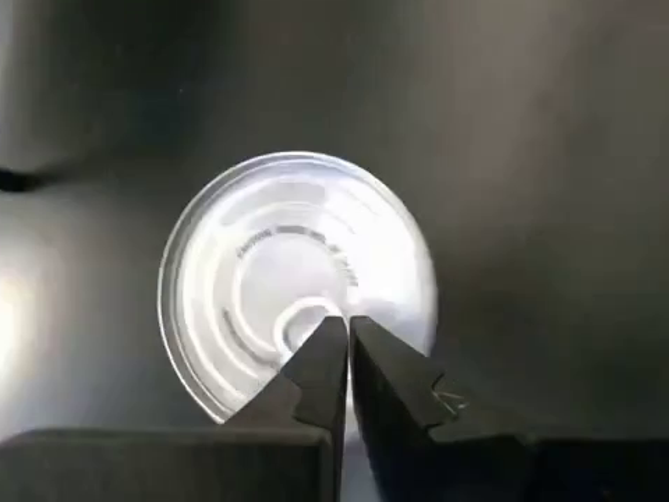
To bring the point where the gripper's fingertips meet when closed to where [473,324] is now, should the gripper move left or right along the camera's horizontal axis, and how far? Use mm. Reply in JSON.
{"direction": "right", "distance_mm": 42}

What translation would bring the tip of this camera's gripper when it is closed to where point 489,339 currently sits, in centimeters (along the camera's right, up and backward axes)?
(4.7, -0.9, -4.0)

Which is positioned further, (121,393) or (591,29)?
(121,393)

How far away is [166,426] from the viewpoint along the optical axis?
178mm

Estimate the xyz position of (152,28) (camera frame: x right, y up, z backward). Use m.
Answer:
(-0.080, 0.097, -0.192)

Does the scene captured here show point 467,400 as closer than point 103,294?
Yes

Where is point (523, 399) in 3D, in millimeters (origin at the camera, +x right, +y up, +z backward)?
(59, -47, -145)

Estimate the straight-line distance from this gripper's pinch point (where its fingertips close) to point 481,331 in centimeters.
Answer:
6.1

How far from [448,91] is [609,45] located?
0.049 m

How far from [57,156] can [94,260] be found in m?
0.055

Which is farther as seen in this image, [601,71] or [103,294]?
[103,294]

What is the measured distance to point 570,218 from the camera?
0.145m

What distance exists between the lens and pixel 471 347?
0.151 m

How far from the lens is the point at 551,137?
0.148 metres

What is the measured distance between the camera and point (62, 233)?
19.4cm

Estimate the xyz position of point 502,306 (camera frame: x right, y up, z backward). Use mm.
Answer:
(54, -18, -150)

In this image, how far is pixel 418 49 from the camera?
161 mm

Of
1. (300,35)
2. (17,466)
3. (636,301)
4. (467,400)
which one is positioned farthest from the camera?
(300,35)

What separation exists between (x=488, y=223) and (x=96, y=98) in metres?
0.175

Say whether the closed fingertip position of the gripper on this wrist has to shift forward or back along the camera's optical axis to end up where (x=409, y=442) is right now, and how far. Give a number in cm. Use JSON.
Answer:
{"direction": "back", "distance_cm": 4.7}

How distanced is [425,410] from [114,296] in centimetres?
16.2

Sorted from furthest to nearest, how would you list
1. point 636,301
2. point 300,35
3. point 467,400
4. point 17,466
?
point 300,35, point 636,301, point 467,400, point 17,466

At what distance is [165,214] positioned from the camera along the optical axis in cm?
18.5

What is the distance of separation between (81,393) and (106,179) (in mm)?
94

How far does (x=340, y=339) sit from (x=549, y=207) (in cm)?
9.3

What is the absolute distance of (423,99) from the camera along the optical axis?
16.0cm

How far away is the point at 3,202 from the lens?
0.680 ft
